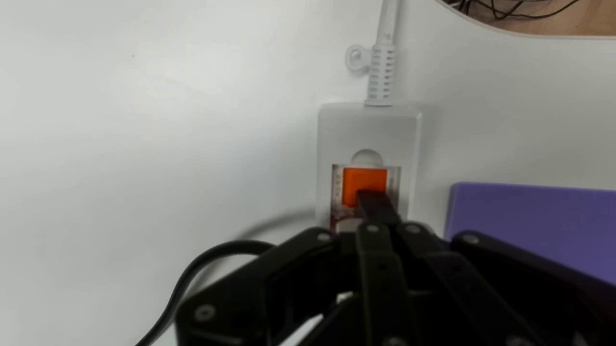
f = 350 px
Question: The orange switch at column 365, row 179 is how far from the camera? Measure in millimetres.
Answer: Close to 179mm.

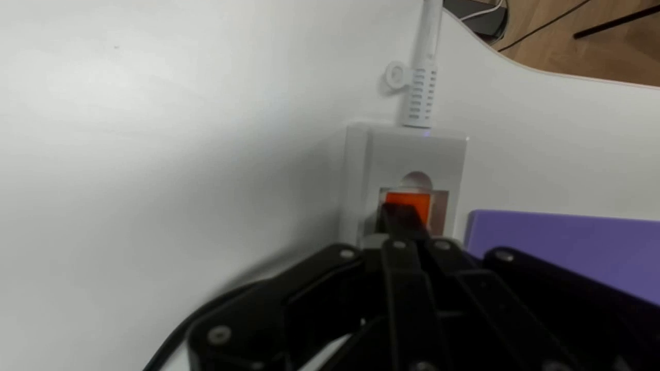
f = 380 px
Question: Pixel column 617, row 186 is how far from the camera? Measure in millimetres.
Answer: Close to 239mm.

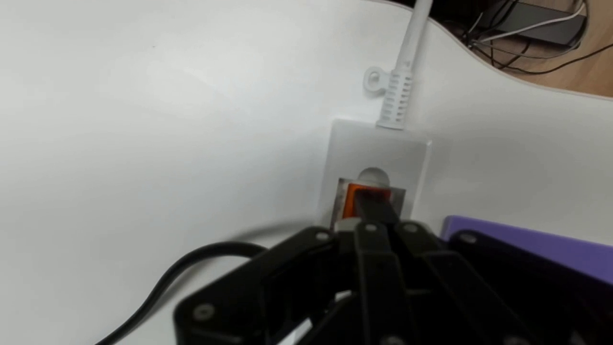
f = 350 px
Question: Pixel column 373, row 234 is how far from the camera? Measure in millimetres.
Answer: Close to 124mm.

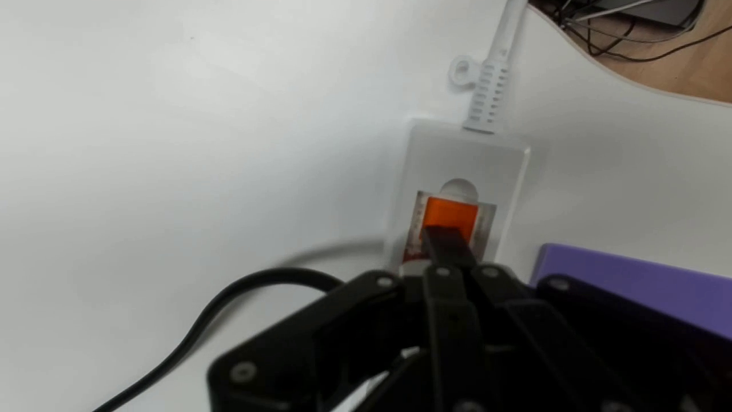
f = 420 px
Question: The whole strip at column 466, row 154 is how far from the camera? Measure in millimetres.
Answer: Close to 174mm.

